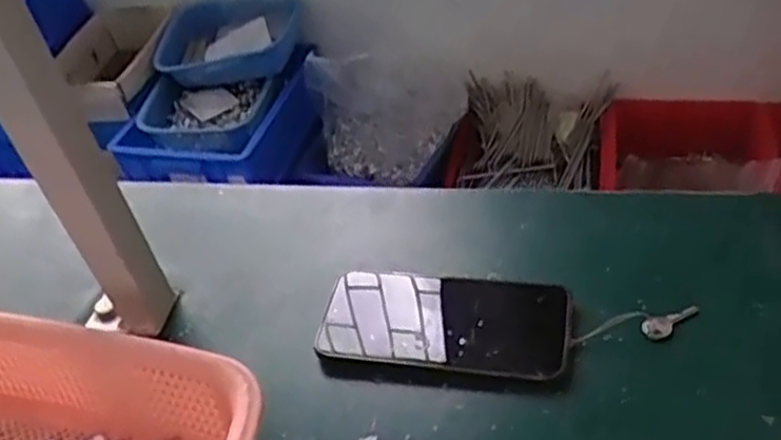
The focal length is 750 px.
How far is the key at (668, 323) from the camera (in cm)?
48.1
